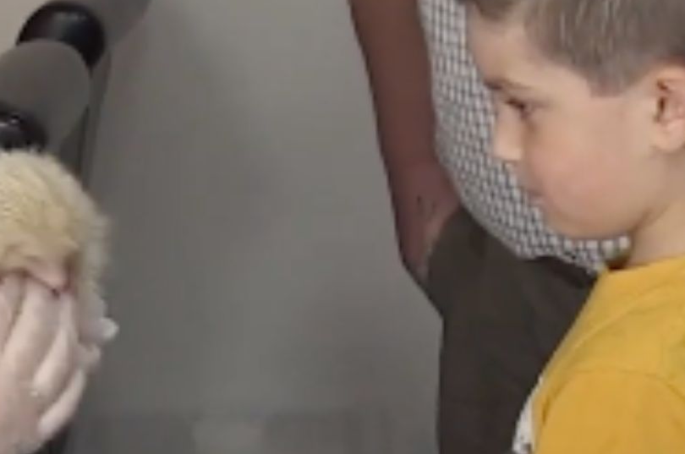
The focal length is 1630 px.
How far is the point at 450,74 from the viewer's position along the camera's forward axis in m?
1.24

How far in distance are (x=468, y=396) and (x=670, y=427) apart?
1.65ft

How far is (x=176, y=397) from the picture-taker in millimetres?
2028

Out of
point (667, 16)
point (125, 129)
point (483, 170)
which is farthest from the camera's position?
point (125, 129)

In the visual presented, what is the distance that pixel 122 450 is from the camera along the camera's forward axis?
2012mm

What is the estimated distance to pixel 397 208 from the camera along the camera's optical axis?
1494 mm

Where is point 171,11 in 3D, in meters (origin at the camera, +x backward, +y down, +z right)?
(-1.90, -0.25, -0.20)

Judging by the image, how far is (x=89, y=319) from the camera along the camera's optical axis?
890mm

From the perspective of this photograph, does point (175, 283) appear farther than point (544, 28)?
Yes

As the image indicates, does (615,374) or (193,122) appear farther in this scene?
(193,122)

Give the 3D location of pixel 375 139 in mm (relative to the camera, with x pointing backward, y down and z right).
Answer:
(-1931, -104, 40)

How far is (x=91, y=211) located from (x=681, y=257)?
12.4 inches

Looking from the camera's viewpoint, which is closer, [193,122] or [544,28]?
[544,28]

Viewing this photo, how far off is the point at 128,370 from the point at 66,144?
36.9 inches

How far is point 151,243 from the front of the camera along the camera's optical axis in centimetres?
198

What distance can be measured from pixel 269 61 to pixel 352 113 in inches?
4.5

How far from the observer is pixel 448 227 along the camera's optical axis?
1.41m

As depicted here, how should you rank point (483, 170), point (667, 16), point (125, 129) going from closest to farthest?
1. point (667, 16)
2. point (483, 170)
3. point (125, 129)

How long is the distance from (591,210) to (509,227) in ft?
1.13

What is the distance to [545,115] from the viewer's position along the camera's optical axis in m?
0.86

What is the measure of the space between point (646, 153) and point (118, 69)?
3.83 ft

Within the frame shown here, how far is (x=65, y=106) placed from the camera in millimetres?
975

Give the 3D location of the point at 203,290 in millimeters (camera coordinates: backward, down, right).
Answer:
(-1994, 78, -170)
